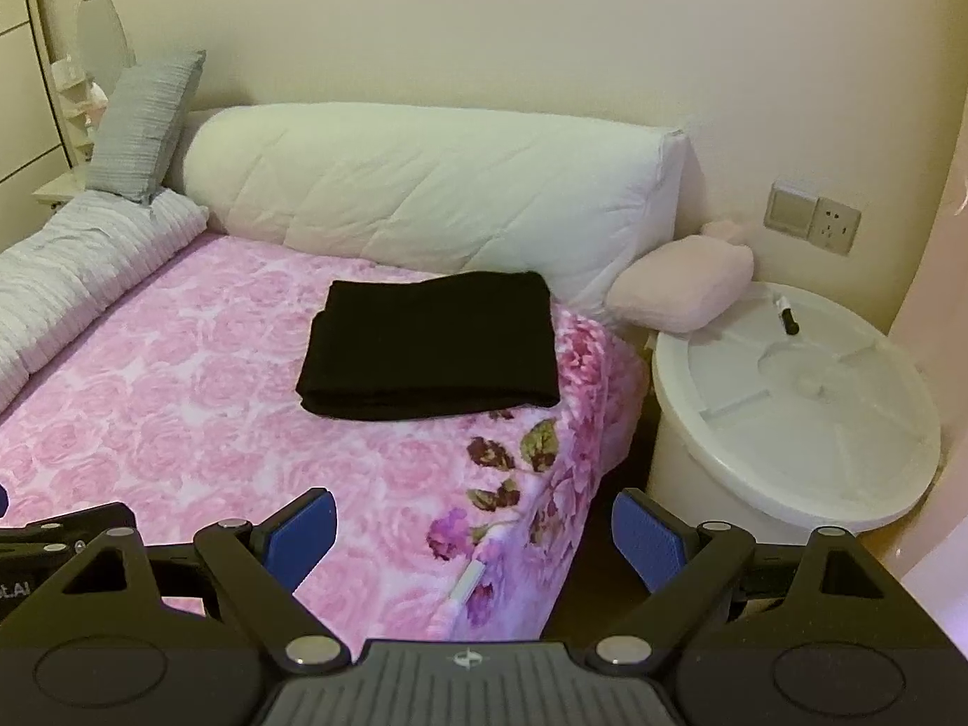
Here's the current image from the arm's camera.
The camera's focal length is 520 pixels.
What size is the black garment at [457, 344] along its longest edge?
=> 34.4 cm.
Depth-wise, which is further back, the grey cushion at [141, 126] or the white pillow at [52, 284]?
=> The grey cushion.
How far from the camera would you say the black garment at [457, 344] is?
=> 70.3 cm.
